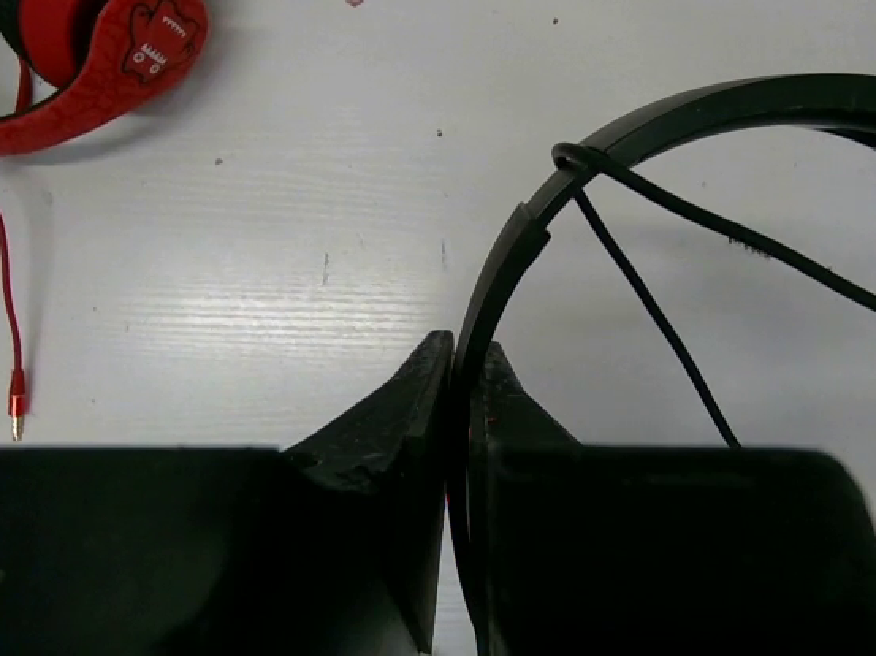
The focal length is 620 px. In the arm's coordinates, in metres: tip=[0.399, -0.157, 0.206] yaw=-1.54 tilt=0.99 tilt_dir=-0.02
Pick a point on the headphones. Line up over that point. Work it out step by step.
Headphones: at (95, 2)
Going straight down, the gripper lands at: (454, 348)
Error right in the picture ≈ -0.159 m
Error up in the picture ≈ 0.148 m
Picture right, in the arm's axes = (cos(yaw), sin(yaw)) = (cos(-1.54), sin(-1.54)) = (0.031, -1.000)
Picture up, in the arm's axes = (-sin(yaw), cos(yaw)) = (1.000, 0.031)
Move = error right × picture right + error up × picture up = -0.159 × (0.031, -1.000) + 0.148 × (1.000, 0.031) = (0.143, 0.164) m
Target = tip + move = (0.399, -0.157) + (0.143, 0.164) = (0.542, 0.007) m
Length of the move = √(0.143² + 0.164²) = 0.218 m
Already lined up (within 0.02 m)? 0.218 ≥ 0.02, so no
